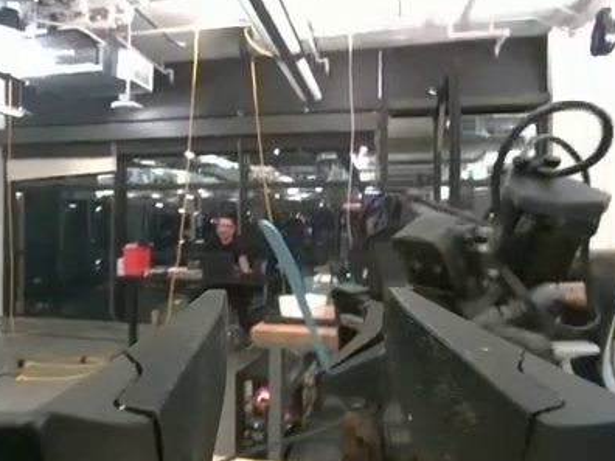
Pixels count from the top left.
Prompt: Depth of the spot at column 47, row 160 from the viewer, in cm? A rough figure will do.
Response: Its depth is about 504 cm.

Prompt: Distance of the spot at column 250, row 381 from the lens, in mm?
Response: Depth: 2668 mm.

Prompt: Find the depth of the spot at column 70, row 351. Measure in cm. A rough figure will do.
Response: 447 cm or so.

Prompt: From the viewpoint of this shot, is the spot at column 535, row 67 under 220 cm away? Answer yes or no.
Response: No

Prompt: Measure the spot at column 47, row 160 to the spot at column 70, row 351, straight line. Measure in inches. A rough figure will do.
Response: Estimated: 79 in.

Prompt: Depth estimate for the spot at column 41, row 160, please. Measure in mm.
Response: Roughly 5042 mm from the viewpoint.

